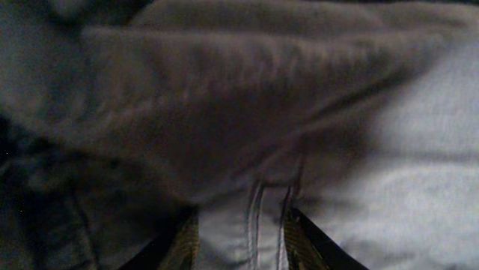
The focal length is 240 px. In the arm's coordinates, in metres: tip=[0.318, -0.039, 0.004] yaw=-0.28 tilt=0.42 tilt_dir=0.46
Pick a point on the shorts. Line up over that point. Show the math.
Shorts: at (254, 150)
Spot straight below the gripper: (236, 218)
Error right in the picture ≈ 0.009 m
Error up in the picture ≈ 0.027 m
Picture right, in the arm's axes = (cos(yaw), sin(yaw)) = (cos(-0.28), sin(-0.28)) = (0.961, -0.276)
Picture up, in the arm's axes = (-sin(yaw), cos(yaw)) = (0.276, 0.961)
Move = error right × picture right + error up × picture up = 0.009 × (0.961, -0.276) + 0.027 × (0.276, 0.961) = (0.016, 0.023) m
Goal = tip + move = (0.318, -0.039) + (0.016, 0.023) = (0.334, -0.016) m
Distance to move = √(0.016² + 0.023²) = 0.028 m
Lined up before the move (within 0.02 m)? 0.028 ≥ 0.02, so no
